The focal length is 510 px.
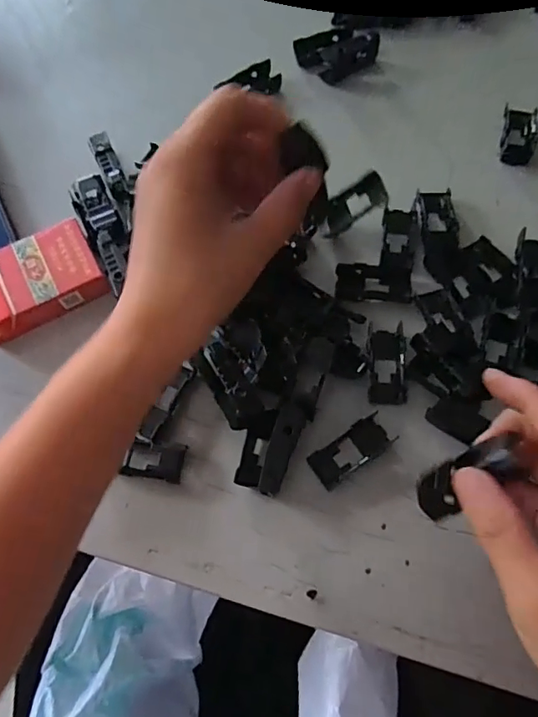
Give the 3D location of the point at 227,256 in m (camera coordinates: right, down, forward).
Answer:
(-0.018, -0.043, 0.216)

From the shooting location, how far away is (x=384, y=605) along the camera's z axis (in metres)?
0.285

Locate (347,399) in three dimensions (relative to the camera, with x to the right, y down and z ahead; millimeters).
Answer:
(50, 26, 323)

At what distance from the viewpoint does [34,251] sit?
1.145ft

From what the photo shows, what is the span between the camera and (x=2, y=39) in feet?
1.527

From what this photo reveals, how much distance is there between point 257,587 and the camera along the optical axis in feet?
0.949

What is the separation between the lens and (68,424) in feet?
0.658

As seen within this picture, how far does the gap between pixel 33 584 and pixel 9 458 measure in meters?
0.053

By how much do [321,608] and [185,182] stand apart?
23.5 centimetres

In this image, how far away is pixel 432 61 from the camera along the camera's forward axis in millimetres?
443

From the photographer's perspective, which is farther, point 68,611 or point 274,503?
point 68,611

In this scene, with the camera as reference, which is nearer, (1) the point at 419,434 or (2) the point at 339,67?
(1) the point at 419,434

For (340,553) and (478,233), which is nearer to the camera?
(340,553)

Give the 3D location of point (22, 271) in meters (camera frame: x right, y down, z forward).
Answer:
(-0.165, -0.059, 0.342)

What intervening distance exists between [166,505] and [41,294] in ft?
0.528

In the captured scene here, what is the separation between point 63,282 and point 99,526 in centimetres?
16.1

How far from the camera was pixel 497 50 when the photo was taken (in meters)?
0.442

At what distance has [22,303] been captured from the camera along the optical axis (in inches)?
13.17

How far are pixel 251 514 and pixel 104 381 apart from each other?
142mm

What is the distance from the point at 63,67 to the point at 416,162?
0.335 metres

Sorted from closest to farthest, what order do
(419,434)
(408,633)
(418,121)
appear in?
1. (408,633)
2. (419,434)
3. (418,121)

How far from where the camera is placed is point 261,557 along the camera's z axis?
294mm

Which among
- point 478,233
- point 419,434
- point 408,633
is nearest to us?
point 408,633
